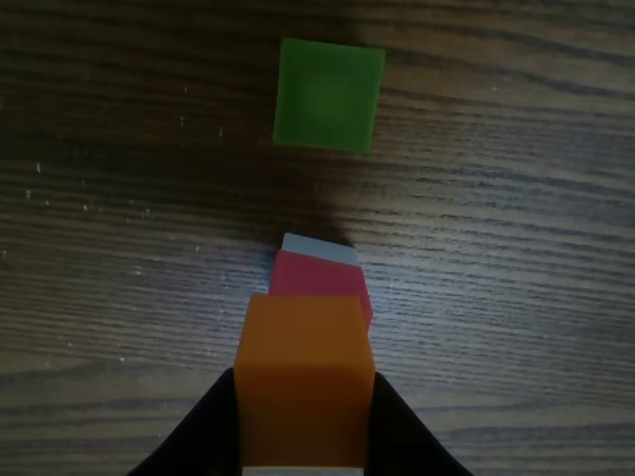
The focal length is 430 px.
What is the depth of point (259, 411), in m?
0.083
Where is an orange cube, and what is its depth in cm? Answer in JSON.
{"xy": [303, 377], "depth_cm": 8.1}
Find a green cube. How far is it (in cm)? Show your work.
Position in the image: (330, 93)
Opposite edges: (322, 147), (333, 43)
Span in the image = √((333 - 322)² + (147 - 43)²) = 105 px
Physical span ≈ 2.5 cm
Depth = focal length × physical span / span in the image = 430 × 2.5 / 105 = 10.2 cm
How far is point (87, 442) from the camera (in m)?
0.191
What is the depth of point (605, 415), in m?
0.173
